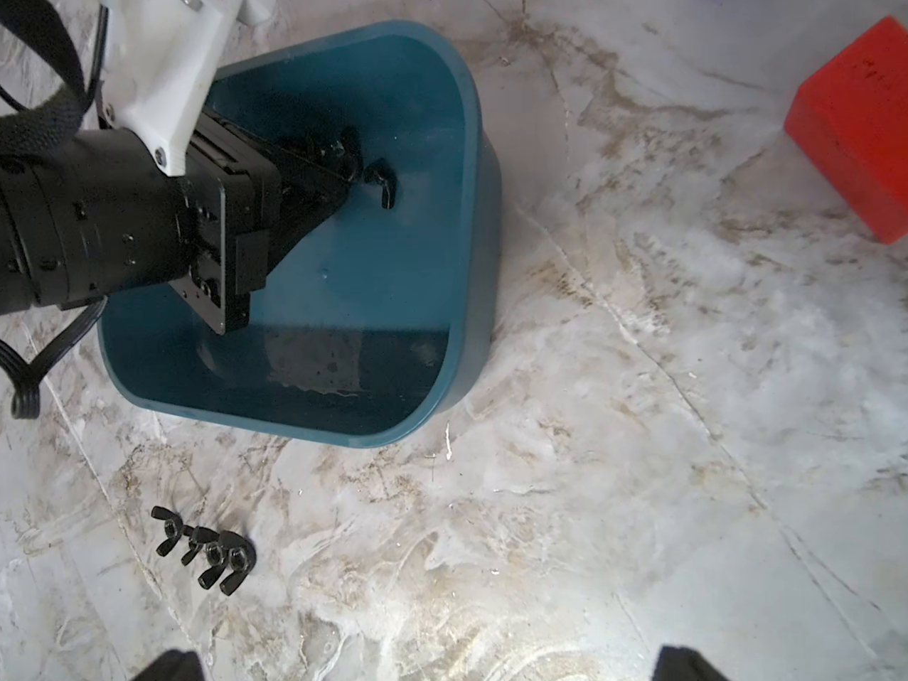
Distance from the end of the fingers to the red block, please. (in m)
Answer: 0.201 metres.
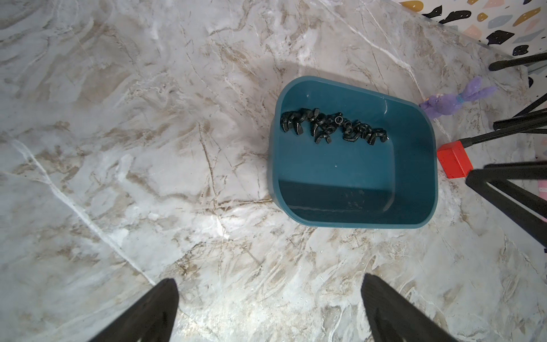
Distance from the end of the fingers to the red block, please. (in m)
Answer: 0.418 metres.
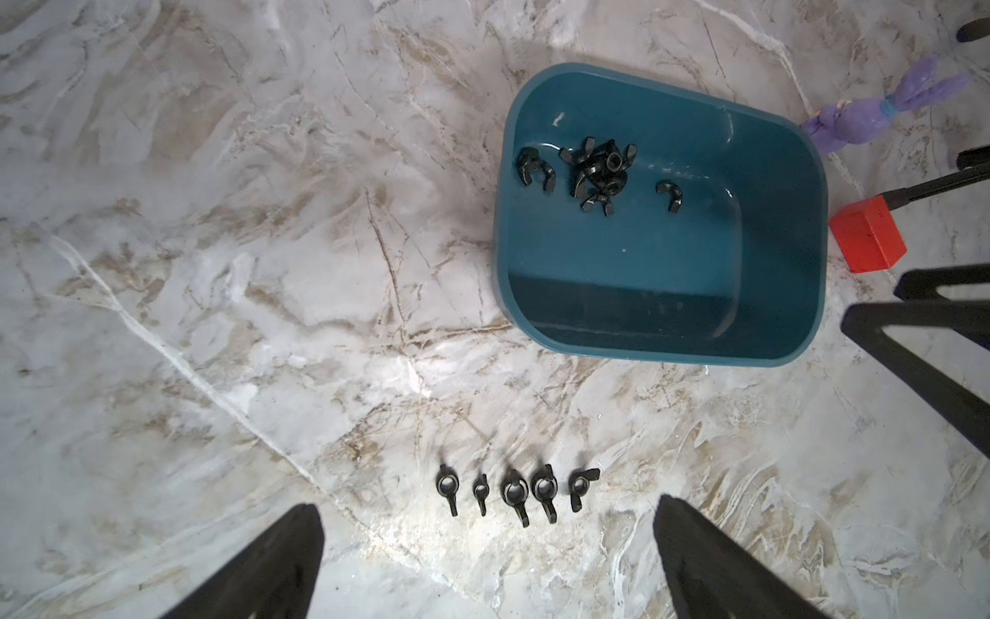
Distance from the end of the fingers to the red block, please. (in m)
Answer: 0.422 metres.
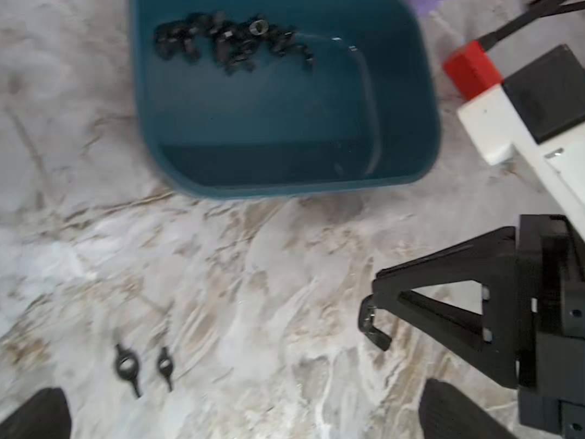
Distance from the end of the fingers to the teal storage box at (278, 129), please. (in m)
Answer: 0.246 metres.
